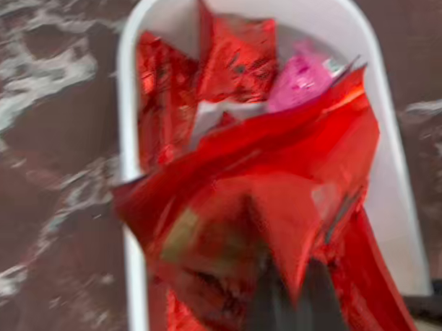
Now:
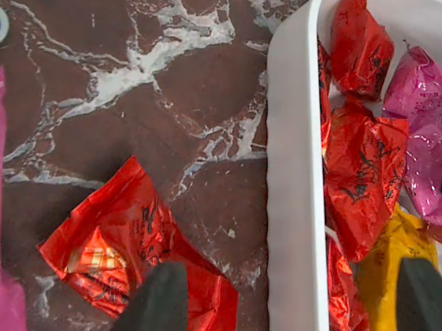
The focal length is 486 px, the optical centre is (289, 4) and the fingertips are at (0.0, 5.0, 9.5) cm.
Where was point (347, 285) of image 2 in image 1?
[190, 327]
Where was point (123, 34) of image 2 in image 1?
out of view
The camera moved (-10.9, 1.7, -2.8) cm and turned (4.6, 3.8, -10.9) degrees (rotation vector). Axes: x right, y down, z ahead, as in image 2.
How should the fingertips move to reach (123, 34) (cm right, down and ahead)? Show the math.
Match in image 1: out of view, so can't triangulate
Estimated depth ≈ 27.0 cm
Right of the camera = (x − centre x) × depth / focal length = (123 − 289) × 27.0 / 486 = -9.2 cm
Down from the camera = (y − centre y) × depth / focal length = (34 − 4) × 27.0 / 486 = 1.7 cm
From the fingertips = (right, down, depth) − fingertips = (-9.2, 1.7, 27.0) − (0.0, 5.0, 9.5) = (-9.2, -3.3, 17.5) cm
Would the fingertips close on that exact spot? no
